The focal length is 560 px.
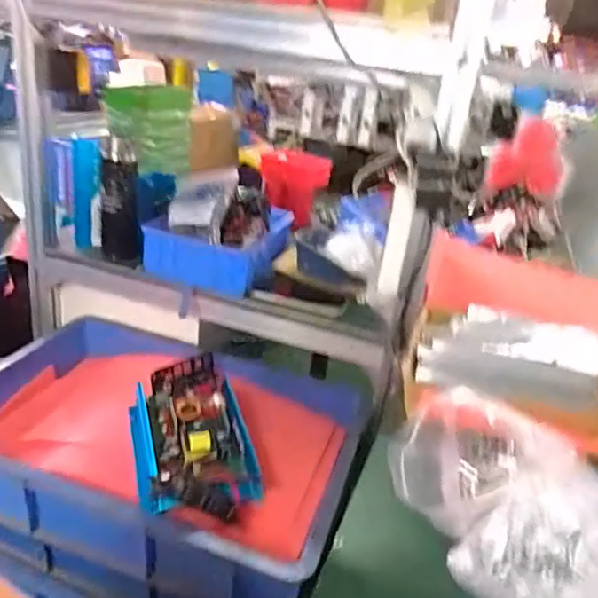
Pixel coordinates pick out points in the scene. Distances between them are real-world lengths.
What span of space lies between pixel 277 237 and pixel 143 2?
0.447 meters

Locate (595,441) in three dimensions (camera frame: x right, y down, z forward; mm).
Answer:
(288, 138, 546)

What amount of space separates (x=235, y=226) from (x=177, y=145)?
0.326 meters

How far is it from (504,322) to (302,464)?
37.7cm

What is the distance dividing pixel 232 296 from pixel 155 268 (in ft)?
0.523

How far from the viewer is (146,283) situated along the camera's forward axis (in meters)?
1.032

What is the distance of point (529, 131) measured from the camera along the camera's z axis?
217.2 centimetres

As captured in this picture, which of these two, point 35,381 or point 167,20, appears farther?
point 35,381

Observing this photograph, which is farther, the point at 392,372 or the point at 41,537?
the point at 392,372

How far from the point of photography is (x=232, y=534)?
0.716 m

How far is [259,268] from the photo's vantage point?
1025mm

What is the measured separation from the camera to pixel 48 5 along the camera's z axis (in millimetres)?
873

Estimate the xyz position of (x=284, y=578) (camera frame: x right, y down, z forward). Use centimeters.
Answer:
(-1.7, 32.3, 65.1)

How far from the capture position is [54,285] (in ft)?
3.530

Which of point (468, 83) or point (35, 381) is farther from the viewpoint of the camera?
point (35, 381)

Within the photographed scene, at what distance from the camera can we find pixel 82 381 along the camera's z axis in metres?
1.042

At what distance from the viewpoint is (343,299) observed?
1.009 meters

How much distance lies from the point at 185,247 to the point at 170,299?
4.38 inches

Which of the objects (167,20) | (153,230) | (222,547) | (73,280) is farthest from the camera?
(73,280)

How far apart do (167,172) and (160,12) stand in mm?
421

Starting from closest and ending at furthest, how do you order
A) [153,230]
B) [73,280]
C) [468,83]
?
[468,83] < [153,230] < [73,280]

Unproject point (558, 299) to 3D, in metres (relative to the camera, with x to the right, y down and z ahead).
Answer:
(0.458, 0.001, 0.992)

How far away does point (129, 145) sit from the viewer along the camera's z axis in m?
0.982
